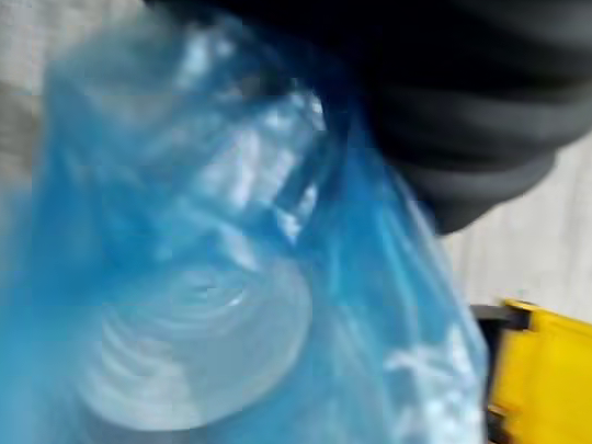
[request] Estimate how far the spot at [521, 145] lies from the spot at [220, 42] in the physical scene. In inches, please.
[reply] Best guess: 2.9 in.
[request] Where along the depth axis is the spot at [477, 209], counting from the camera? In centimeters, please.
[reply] I'd estimate 7.5 cm.
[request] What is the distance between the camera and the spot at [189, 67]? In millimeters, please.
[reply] Around 91 mm.
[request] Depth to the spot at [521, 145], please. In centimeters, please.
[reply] It's about 6.1 cm away.
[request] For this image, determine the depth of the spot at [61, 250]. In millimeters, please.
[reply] 104 mm.
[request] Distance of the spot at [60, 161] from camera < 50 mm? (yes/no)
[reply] No
